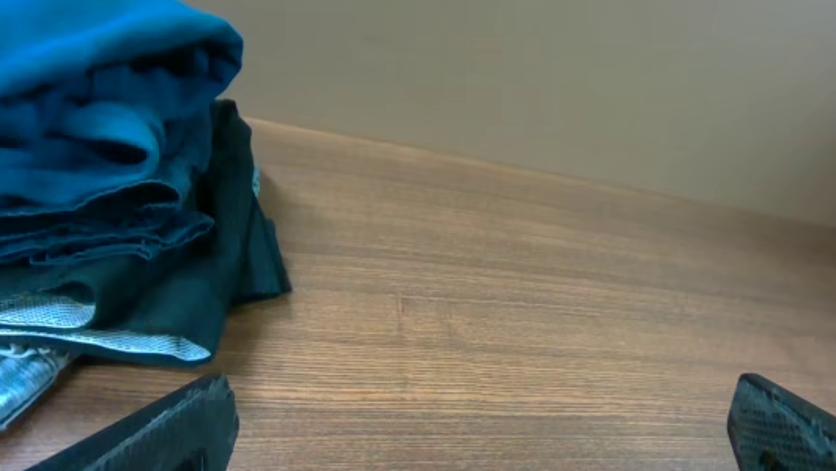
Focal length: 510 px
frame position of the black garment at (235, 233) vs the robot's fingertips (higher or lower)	Higher.
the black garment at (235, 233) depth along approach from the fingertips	19.0 cm.
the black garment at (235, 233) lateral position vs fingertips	Left 14.5 cm.
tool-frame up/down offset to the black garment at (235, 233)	Down 6.5 cm.
